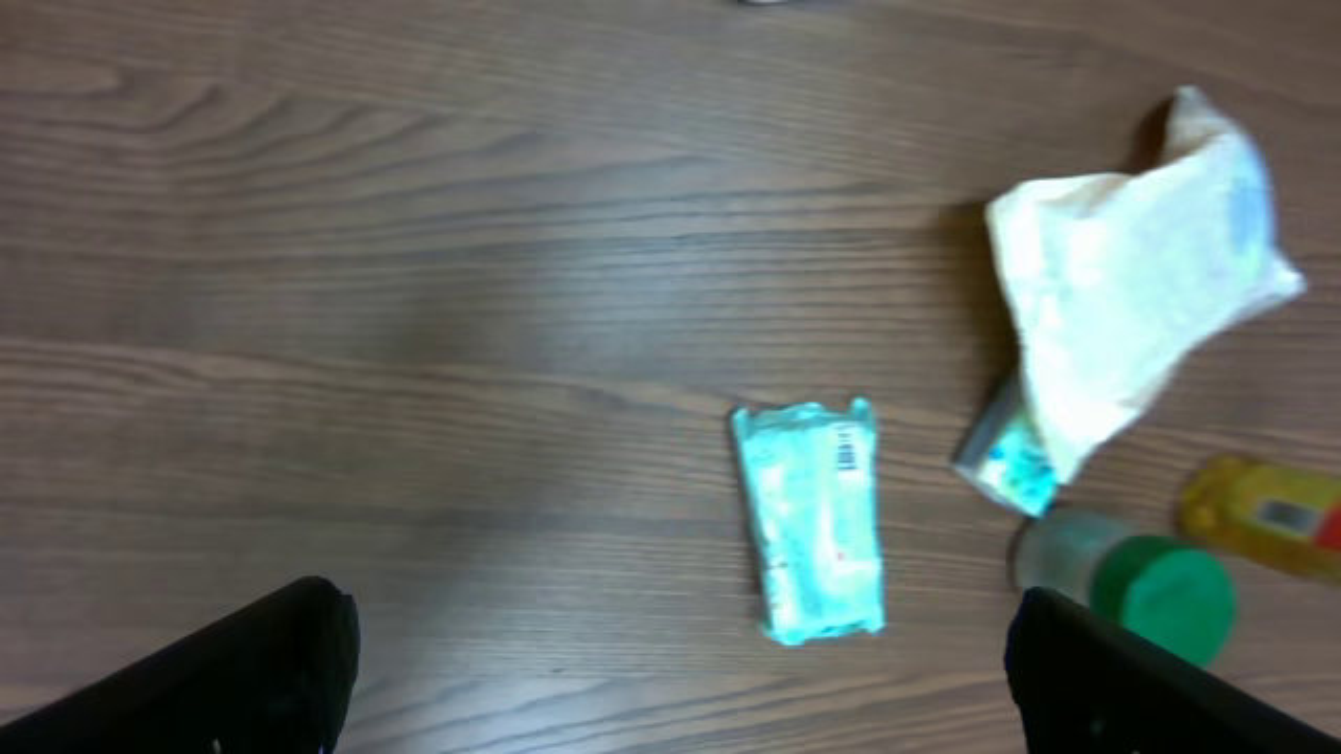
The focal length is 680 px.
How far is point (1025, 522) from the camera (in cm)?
41.2
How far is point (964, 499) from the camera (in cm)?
40.2
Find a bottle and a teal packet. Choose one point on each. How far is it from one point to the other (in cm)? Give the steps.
Bottle: pixel (1153, 583), depth ≈ 33.2 cm
Teal packet: pixel (803, 442), depth ≈ 35.5 cm
Offset in the image plane ≈ 18.2 cm
Depth offset = 35.5 - 33.2 = 2.3 cm
Distance = sqrt(offset in the image plane^2 + depth offset^2) = sqrt(18.2^2 + 2.3^2) = 18.3 cm
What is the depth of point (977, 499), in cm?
40.4
